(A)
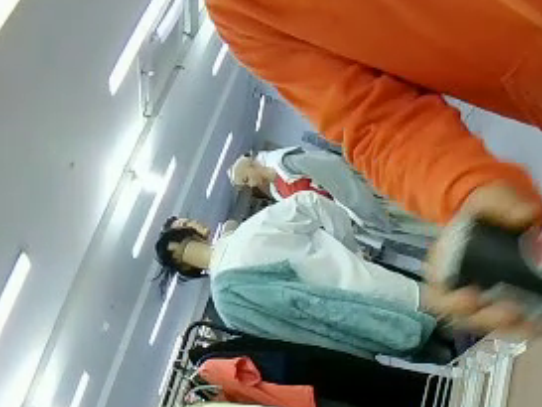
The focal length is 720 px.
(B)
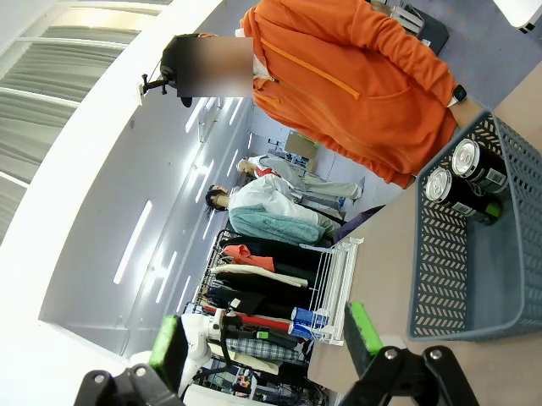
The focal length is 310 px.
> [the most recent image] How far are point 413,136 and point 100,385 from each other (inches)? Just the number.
30.5
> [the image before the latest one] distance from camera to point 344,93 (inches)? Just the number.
27.5
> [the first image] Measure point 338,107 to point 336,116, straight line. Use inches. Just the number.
0.4
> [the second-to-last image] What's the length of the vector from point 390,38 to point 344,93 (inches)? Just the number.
3.0
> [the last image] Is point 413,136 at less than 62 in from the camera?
Yes.
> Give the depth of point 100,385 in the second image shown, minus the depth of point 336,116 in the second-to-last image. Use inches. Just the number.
-25.0
